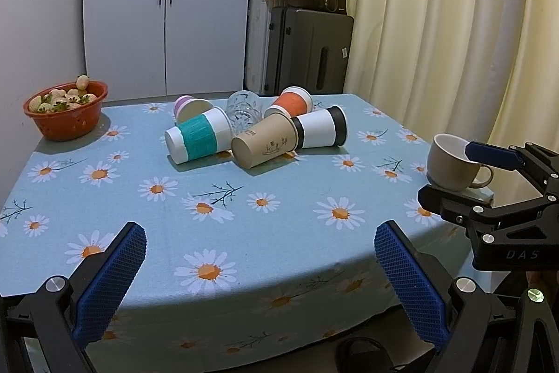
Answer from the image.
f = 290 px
Give me the width of the tan cup at (x=272, y=137), please.
For the tan cup at (x=272, y=137), the width is 2.2 inches.
Need the tan cup at (x=272, y=137)'s length.
The estimated length of the tan cup at (x=272, y=137) is 4.0 inches.
